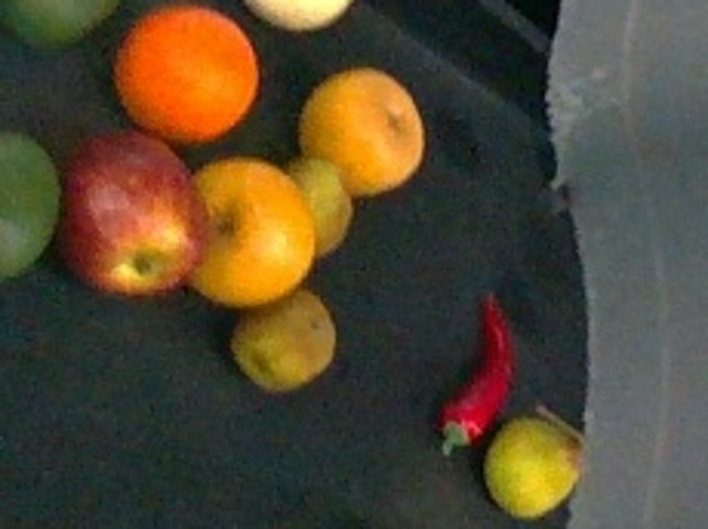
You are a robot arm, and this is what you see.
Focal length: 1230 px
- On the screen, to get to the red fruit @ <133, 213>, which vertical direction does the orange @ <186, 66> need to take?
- down
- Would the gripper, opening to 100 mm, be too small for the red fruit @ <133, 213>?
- no
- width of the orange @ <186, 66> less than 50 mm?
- no
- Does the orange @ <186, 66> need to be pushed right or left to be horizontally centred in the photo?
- right
